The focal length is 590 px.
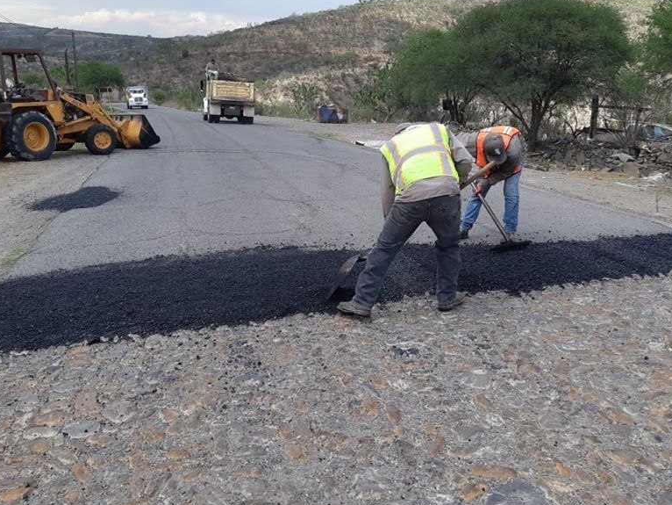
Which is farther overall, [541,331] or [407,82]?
[407,82]

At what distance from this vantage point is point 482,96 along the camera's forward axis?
76.2 ft

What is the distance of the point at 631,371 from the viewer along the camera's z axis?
3.64m

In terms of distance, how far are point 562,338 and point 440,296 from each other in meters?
0.92

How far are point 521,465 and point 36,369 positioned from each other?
2.80 m

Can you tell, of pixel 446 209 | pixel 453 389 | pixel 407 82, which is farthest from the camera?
pixel 407 82

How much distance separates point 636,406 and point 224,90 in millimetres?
24919

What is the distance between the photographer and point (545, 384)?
11.4 feet

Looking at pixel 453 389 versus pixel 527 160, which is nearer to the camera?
pixel 453 389

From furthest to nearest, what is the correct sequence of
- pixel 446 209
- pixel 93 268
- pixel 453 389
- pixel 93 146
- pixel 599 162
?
pixel 599 162
pixel 93 146
pixel 93 268
pixel 446 209
pixel 453 389

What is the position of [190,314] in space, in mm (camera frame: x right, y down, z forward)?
(-1046, 448, 4277)

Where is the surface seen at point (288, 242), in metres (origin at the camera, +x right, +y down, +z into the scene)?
(-0.50, -0.10, 6.17)

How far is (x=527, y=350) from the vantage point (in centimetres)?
390

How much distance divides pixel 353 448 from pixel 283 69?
5730 centimetres

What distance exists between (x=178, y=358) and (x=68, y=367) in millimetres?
646

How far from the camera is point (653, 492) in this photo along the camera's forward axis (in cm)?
260

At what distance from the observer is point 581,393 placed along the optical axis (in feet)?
11.1

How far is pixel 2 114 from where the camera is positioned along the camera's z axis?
470 inches

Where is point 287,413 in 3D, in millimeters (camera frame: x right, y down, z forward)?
(-258, 850, 3160)

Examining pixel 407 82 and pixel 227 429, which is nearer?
pixel 227 429

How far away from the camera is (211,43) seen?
238 ft

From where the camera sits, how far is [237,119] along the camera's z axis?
28.3m

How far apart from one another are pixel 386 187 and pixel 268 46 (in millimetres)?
64366
